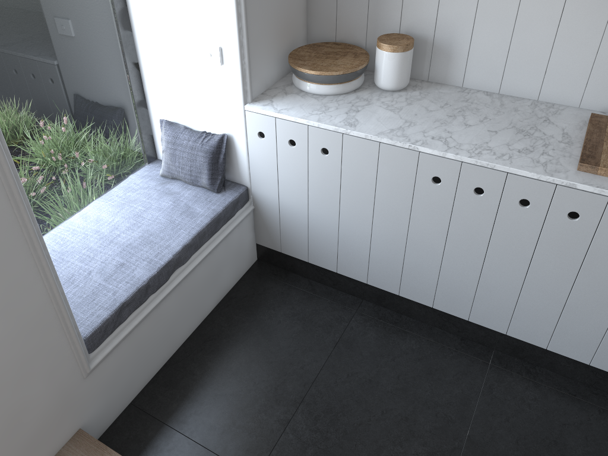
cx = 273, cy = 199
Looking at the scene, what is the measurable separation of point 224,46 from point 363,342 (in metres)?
1.40

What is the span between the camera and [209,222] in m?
2.28

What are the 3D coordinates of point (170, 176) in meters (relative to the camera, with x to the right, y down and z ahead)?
(-0.50, -0.11, 2.53)

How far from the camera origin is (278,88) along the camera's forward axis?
2363 millimetres

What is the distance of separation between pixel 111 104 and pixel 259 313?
1.18 meters

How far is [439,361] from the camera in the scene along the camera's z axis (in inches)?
86.8

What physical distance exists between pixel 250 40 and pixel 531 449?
1.87 metres

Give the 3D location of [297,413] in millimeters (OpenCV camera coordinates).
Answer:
(94, 831, 2040)

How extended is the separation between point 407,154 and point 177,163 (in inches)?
42.8

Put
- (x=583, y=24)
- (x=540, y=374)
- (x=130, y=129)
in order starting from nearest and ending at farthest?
(x=583, y=24)
(x=540, y=374)
(x=130, y=129)

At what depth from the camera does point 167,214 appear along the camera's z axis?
91.2 inches

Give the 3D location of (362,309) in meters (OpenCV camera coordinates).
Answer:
(0.42, 0.51, 2.45)

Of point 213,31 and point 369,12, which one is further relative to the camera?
point 369,12

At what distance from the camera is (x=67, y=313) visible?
5.41 ft

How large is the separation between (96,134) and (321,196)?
1.04 metres

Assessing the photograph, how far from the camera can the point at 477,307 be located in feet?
7.08

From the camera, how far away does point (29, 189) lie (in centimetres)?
213

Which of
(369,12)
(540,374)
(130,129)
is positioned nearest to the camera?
(540,374)

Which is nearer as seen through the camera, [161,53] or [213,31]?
[213,31]

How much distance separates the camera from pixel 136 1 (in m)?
2.25

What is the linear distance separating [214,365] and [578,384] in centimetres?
147

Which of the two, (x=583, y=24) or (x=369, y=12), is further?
(x=369, y=12)

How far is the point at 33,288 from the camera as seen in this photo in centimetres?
152
